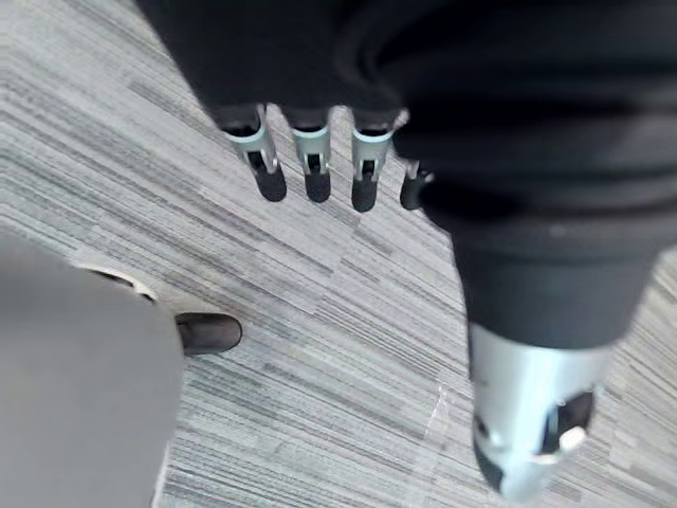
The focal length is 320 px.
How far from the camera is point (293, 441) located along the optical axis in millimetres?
620

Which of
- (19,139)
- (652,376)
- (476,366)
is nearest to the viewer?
(476,366)

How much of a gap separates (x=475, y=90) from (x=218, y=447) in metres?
0.659

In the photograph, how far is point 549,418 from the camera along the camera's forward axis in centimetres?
14.8

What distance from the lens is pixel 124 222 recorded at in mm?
538

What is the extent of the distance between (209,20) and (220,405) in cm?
60.3

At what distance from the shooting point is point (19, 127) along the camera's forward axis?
0.491 m

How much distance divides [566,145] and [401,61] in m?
0.057

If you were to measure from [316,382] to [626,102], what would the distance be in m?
0.643

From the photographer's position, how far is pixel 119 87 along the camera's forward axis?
1.806 ft

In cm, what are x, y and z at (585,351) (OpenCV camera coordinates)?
(9.7, 3.6, 13.1)

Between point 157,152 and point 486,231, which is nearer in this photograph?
point 486,231

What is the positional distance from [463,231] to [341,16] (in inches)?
3.26

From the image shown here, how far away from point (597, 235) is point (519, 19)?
0.224 ft

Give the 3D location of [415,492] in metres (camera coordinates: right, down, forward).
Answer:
(0.152, 0.512, 0.719)

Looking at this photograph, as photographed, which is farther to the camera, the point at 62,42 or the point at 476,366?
the point at 62,42

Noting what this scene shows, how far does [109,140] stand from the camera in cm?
53.9

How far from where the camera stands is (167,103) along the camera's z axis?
57.8 centimetres

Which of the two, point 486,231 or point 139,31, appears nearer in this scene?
point 486,231

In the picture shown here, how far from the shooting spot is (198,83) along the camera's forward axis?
137 mm

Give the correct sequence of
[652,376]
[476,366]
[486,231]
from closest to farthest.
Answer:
1. [486,231]
2. [476,366]
3. [652,376]

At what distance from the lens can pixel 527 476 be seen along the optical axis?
0.165 metres

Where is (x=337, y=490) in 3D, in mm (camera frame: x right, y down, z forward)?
(-19, 457, 648)
